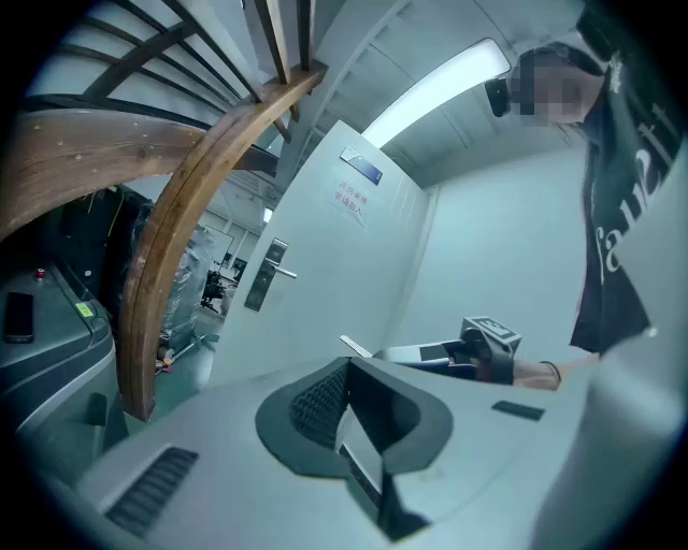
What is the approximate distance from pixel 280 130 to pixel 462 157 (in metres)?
1.554

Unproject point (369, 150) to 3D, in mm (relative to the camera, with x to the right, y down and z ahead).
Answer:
(151, -827, 911)

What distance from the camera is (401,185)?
1036 mm

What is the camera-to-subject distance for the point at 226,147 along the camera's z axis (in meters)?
0.481

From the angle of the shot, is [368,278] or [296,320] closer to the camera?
[296,320]

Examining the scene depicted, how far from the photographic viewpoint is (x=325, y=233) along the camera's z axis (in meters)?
0.818

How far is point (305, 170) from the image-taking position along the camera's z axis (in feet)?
2.468

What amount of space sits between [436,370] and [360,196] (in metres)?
0.949

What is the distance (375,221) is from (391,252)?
8.79 inches

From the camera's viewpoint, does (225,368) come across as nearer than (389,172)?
Yes

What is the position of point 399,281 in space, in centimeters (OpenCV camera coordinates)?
(35.2, 4.0, 104.8)

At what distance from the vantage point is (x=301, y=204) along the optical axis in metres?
0.757

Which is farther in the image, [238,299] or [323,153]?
[323,153]

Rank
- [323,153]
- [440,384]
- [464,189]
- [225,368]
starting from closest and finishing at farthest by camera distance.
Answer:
[440,384] → [225,368] → [323,153] → [464,189]

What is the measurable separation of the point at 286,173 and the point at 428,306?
253.4cm

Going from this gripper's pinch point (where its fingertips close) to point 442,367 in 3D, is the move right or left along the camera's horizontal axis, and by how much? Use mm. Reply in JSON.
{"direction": "right", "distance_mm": 89}

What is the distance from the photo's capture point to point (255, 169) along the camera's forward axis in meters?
1.296

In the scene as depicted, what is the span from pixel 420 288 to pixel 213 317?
3034mm

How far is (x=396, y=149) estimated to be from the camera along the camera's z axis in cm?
136.7

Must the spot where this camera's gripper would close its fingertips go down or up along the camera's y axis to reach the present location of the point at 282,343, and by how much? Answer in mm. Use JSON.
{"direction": "down", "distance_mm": 283}

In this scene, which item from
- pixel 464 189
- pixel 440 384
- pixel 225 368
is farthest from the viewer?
pixel 464 189

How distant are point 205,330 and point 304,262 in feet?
6.274

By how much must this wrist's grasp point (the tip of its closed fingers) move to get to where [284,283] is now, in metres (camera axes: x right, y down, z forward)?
(-0.303, -0.020, 0.633)

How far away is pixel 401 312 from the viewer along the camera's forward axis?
3.317ft

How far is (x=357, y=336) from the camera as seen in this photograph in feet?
3.042

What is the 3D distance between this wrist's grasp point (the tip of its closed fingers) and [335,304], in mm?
760

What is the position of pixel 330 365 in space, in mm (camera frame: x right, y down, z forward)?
(-10, 55, 92)
